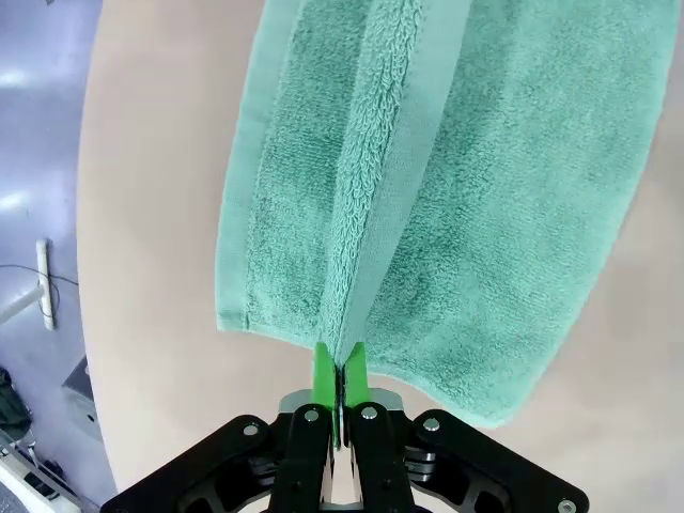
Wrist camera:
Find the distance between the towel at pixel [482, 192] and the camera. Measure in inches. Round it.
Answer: 6 inches
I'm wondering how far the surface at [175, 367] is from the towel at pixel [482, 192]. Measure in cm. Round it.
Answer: 21 centimetres
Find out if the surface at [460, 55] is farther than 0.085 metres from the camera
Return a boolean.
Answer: true
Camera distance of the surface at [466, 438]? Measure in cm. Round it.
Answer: 9 centimetres
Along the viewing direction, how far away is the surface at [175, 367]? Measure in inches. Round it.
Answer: 9 inches
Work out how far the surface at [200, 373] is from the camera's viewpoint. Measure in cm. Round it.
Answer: 23 centimetres
